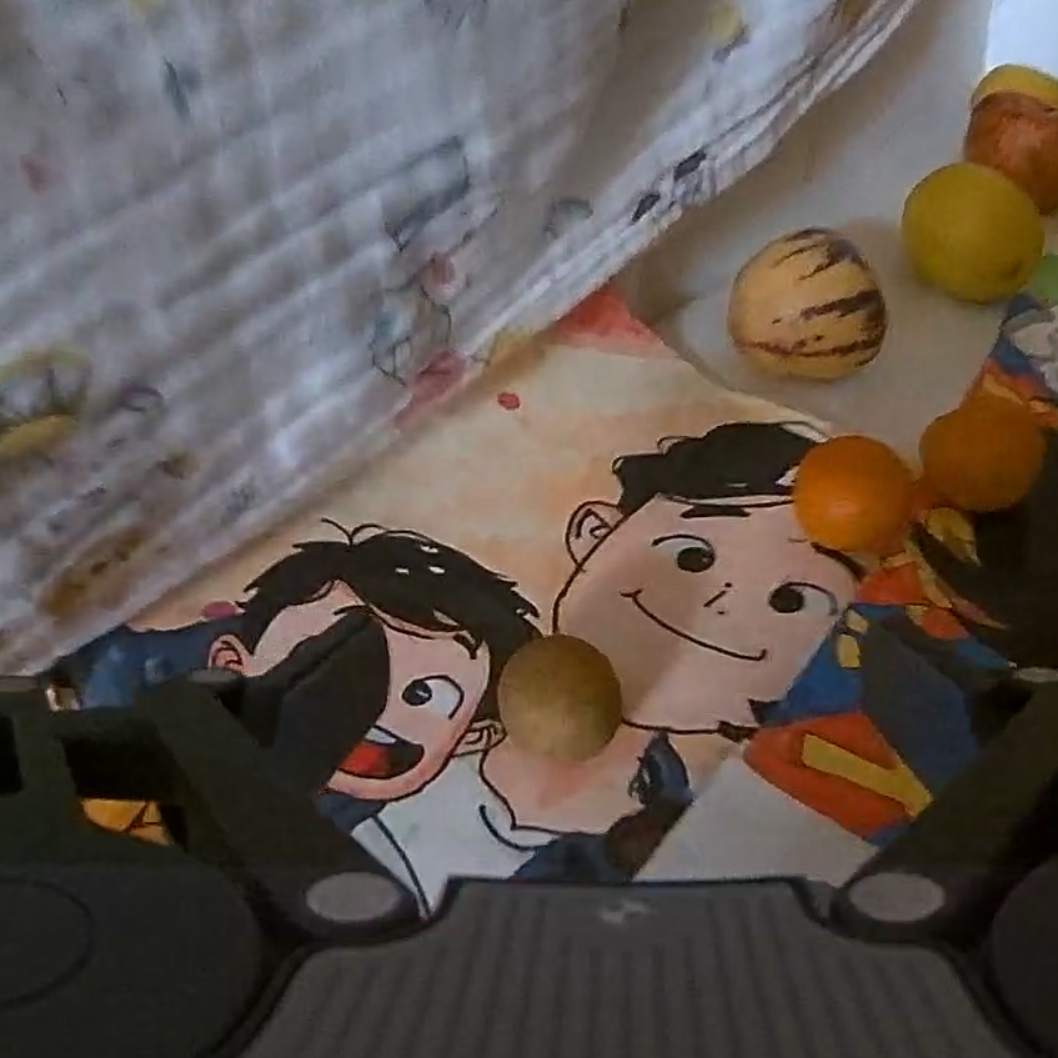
If pixel size alone were used to judge real size, would that method underestimate or overestimate the striped cream fruit at 812,306 relative to the small tan-brown fruit at 558,696?
=> Underestimate
From which side of the photo should a sideways-moving cover start so that the red apple stays visible longer than the small tan-brown fruit at 558,696, left or right?
=> Left
If the red apple were exchanged with the striped cream fruit at 812,306, would the red apple have to travel rightward in the camera's view?
=> No
If the small tan-brown fruit at 558,696 were turned to face toward the striped cream fruit at 812,306, which way would it face in the image, right or left?
=> Right
If the two were slid sideways, each keeping its distance from the camera, until they overlapped in the picture, which of the red apple or the small tan-brown fruit at 558,696 would be on top?
=> The small tan-brown fruit
